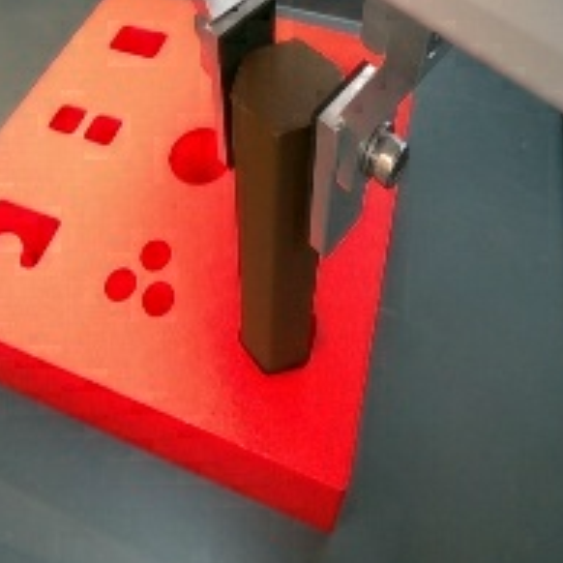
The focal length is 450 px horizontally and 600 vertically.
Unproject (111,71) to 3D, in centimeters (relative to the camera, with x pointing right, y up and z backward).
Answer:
(-11.0, 10.2, -28.5)

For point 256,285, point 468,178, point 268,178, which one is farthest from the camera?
point 468,178

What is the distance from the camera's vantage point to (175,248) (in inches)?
8.75

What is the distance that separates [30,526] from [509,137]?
35.9 cm

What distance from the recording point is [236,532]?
0.210m

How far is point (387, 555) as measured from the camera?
0.209m

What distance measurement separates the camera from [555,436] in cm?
23.8

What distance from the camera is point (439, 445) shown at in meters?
0.233

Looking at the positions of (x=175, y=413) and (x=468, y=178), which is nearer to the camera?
(x=175, y=413)

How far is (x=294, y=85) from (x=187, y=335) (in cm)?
10.4

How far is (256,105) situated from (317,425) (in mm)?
102

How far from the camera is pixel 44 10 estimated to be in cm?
40.9

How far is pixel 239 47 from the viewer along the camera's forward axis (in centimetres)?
13.3

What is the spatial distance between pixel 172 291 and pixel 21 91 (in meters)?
0.244

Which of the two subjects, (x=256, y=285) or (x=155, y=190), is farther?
(x=155, y=190)

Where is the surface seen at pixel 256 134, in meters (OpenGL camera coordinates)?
(-0.007, 0.031, -0.127)

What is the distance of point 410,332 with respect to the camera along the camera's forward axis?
0.862 feet

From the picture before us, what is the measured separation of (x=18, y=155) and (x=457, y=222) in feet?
0.890

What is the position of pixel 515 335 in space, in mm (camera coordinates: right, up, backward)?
(134, -23, -264)

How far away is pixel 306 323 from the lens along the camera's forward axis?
185 millimetres

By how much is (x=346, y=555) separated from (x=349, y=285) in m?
0.093

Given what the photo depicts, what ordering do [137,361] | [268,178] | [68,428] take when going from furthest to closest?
[68,428] → [137,361] → [268,178]

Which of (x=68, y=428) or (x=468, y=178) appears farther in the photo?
(x=468, y=178)
